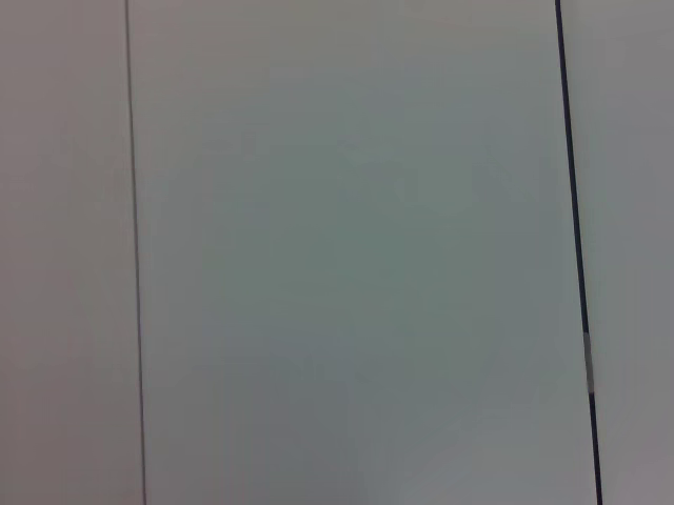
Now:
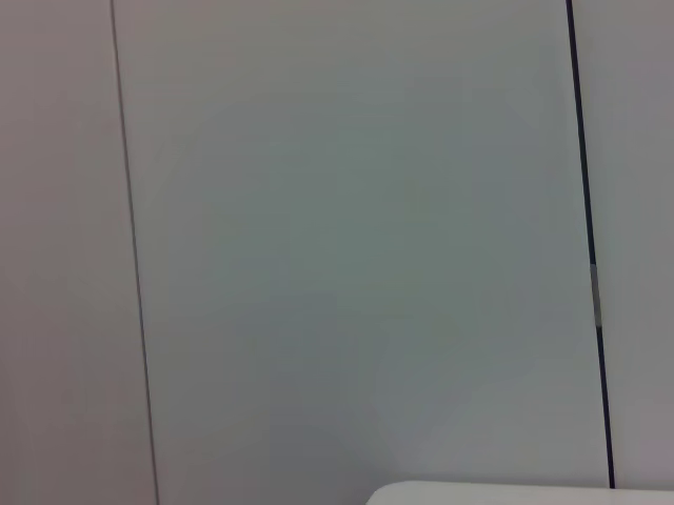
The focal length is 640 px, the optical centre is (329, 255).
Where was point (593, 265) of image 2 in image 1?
[586, 334]
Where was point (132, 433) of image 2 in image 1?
[124, 484]
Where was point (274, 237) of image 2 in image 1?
[274, 291]
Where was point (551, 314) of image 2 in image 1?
[544, 379]
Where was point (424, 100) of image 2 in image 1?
[424, 166]
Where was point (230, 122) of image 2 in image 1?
[236, 179]
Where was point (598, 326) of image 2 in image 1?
[591, 393]
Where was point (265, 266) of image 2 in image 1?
[265, 320]
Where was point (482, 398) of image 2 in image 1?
[475, 461]
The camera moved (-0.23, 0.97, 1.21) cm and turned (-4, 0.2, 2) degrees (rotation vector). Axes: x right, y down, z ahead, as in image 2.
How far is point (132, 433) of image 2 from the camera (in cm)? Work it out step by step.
Same point in image 1: (124, 484)
Lens distortion: small
Without the rotation = (124, 484) rotated by (4, -0.2, -2) degrees = (133, 442)
Disparity in y = 442 − 433 = 9 px, too small to triangulate
Depth ≈ 59.5 cm
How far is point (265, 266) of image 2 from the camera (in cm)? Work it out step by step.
Same point in image 1: (265, 320)
Lens distortion: small
Without the rotation = (265, 320) rotated by (4, -0.2, -2) degrees = (265, 277)
Disparity in y = 277 − 266 = 11 px
Pixels from centre = 277 − 255 = 22 px
Depth = (focal length × move down − pixels from centre × move ahead) ÷ disparity = (640 × 0.97 − 22 × 1.21) ÷ 11 = (620.8 − 26.62) ÷ 11 = 594.18 ÷ 11 = 54.0 cm
